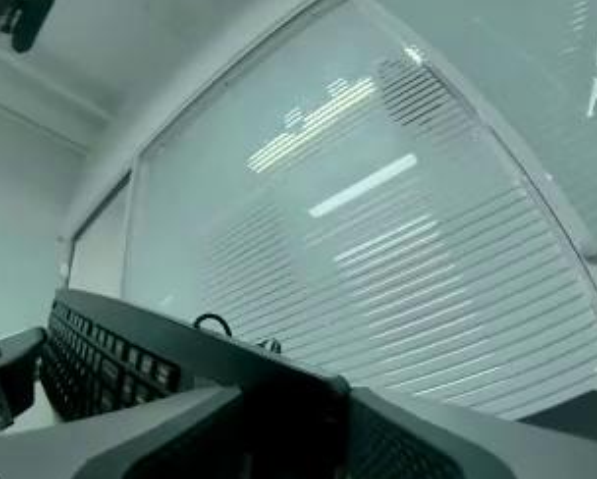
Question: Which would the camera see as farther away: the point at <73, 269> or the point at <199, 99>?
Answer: the point at <73, 269>

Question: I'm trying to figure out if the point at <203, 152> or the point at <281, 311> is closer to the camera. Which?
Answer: the point at <281, 311>

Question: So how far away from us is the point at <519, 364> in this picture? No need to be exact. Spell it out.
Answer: three hundred thirty-six millimetres

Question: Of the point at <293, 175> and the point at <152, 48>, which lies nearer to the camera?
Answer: the point at <293, 175>

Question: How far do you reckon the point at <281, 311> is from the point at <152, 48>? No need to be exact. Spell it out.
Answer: two thousand three hundred eighty-six millimetres

